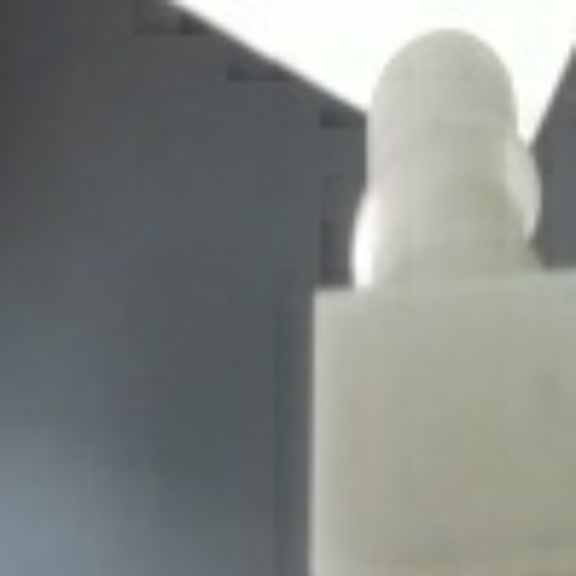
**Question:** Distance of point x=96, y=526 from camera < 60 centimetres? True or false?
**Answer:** true

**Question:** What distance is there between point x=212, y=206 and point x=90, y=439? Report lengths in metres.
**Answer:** 0.068 metres

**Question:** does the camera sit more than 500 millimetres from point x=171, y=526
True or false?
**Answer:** false

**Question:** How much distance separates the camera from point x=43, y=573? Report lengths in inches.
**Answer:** 12.6 inches

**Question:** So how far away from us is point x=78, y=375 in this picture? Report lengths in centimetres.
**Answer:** 28.2 centimetres

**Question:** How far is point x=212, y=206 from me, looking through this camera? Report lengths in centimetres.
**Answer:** 25.3 centimetres

